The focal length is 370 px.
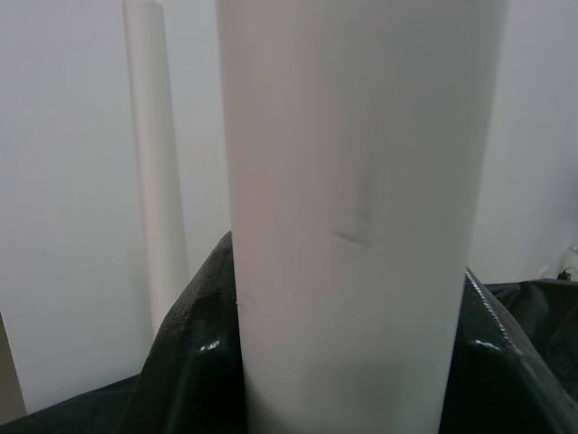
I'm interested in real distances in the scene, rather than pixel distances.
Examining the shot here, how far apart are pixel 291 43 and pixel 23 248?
475 millimetres

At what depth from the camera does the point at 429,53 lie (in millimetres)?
63

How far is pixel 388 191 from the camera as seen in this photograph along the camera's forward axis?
6.3cm

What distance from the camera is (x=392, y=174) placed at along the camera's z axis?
63 mm

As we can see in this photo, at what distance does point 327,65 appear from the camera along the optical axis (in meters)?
0.06

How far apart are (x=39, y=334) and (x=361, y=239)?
51.0 centimetres

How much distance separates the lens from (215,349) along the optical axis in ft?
0.19

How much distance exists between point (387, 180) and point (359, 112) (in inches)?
0.49

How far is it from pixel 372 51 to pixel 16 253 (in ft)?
1.59

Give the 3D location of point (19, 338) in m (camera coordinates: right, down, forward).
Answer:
(-0.320, 0.145, 0.425)

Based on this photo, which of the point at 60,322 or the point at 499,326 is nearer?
the point at 499,326

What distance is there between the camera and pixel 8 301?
1.362 feet

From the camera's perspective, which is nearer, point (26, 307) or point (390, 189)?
point (390, 189)

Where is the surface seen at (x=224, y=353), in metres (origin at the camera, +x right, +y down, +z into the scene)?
(-0.011, 0.022, 0.057)

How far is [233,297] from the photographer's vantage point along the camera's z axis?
0.06 m

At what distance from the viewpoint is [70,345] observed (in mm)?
457
